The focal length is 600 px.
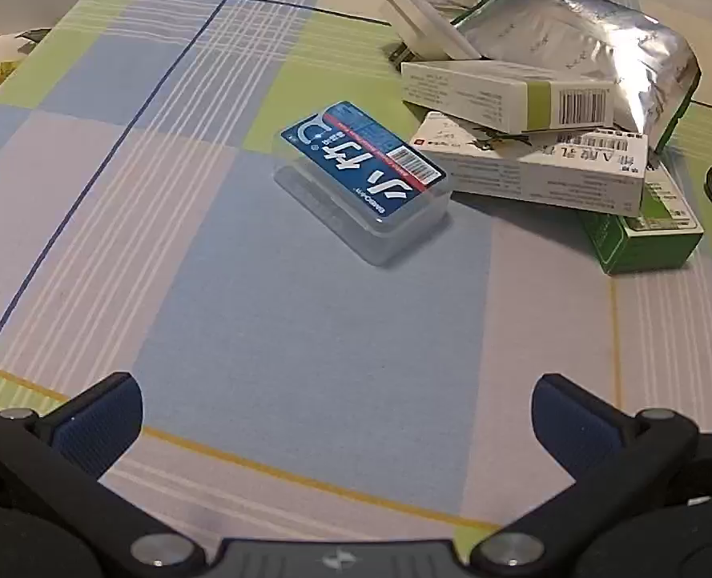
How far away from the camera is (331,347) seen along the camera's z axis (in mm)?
262

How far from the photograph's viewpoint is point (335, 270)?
0.942 feet

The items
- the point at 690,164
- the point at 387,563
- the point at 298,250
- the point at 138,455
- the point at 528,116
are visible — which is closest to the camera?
the point at 387,563

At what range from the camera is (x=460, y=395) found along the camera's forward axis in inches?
10.03

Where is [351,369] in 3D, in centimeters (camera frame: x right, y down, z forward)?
(-0.2, 3.5, 25.7)

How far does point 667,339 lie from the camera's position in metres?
0.281

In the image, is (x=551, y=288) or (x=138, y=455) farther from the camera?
(x=551, y=288)

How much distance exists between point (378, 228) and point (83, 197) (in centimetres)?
16.0

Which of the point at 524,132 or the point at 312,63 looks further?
the point at 312,63

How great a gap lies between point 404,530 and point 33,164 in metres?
0.277

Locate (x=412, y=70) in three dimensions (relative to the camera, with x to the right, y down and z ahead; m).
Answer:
(0.034, -0.129, 0.336)

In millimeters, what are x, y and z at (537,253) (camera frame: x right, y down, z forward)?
(96, -18, 305)

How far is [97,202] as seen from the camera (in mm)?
295

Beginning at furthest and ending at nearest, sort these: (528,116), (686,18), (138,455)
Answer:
(686,18), (528,116), (138,455)

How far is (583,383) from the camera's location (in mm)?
263

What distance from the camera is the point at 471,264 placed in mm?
297

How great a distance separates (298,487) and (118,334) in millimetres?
105

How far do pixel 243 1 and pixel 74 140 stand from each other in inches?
7.48

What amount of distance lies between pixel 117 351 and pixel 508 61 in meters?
0.298

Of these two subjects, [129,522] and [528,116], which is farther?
[528,116]

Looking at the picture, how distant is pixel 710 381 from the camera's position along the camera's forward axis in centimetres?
26.8

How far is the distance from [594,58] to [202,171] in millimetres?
243

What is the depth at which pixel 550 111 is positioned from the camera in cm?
27.0
